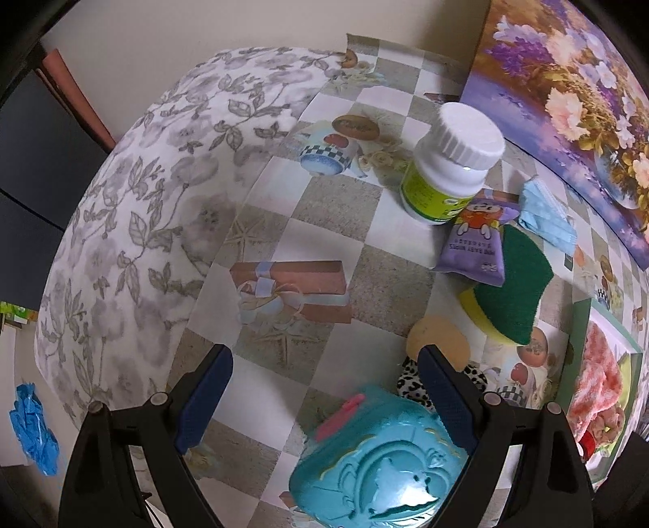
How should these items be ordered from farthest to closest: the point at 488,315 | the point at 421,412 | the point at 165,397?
the point at 488,315, the point at 421,412, the point at 165,397

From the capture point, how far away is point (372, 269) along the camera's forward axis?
0.648 feet

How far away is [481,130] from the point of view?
11.3 centimetres

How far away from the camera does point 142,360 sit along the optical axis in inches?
7.14

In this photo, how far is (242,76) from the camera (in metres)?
0.280

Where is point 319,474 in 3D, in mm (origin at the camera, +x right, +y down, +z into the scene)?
(-2, 88, 86)

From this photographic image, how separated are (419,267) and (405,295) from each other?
27 mm

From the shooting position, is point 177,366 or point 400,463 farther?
point 177,366

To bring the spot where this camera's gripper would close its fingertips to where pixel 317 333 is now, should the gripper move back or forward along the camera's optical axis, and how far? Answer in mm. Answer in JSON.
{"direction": "forward", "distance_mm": 56}

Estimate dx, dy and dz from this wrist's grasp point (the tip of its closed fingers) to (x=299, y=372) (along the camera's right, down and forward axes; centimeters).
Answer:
(-1.7, 3.6, 4.9)

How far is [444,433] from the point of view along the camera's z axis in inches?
3.60

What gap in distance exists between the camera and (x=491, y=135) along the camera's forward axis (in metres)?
0.112

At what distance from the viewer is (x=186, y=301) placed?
19.4 centimetres

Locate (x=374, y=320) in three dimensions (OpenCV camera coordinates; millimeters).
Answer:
(39, 32, 188)

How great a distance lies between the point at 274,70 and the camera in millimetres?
278

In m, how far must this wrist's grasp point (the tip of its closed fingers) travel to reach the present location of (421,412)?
0.063

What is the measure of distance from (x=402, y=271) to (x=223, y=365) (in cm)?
15.2

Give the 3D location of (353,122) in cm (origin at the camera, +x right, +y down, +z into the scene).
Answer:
(3.4, -17.7, 24.0)

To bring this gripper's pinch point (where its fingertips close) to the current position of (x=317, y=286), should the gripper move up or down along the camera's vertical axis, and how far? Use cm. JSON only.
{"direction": "up", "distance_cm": 2.9}

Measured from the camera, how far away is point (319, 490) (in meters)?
0.083

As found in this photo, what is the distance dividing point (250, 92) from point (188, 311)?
0.969 feet

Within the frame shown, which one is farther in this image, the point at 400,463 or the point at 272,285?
the point at 272,285

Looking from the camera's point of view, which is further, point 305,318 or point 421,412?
point 305,318

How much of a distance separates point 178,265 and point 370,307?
0.574 ft

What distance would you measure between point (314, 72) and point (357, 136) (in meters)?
0.164

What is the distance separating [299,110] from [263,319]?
9.46 inches

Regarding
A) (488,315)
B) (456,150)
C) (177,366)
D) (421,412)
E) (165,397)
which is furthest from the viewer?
(177,366)
